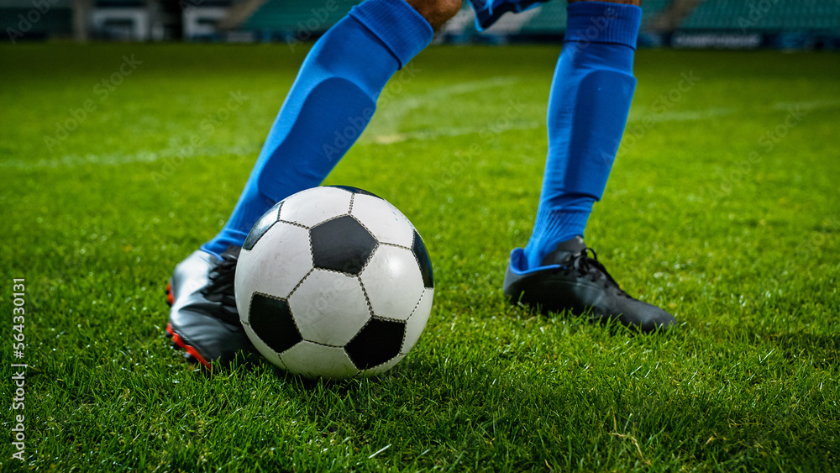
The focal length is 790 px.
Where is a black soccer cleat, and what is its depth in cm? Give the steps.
Position in the image: (579, 289)
Endpoints: (508, 264), (674, 321)
Apparent span = sqrt((674 - 508)^2 + (321 - 264)^2) = 176 px
True span ≈ 24.5 cm
Distance from the camera = focal length * true span / apparent span = 790 * 24.5 / 176 = 110.0 cm
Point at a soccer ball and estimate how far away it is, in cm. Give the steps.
Position in the image: (334, 283)
Endpoints: (237, 270), (430, 298)
Apparent span = sqrt((430 - 237)^2 + (298 - 270)^2) = 195 px
True span ≈ 21.8 cm
Distance from the camera = focal length * true span / apparent span = 790 * 21.8 / 195 = 88.3 cm
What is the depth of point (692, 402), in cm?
87.4
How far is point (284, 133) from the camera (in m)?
1.011
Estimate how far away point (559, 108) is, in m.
1.131
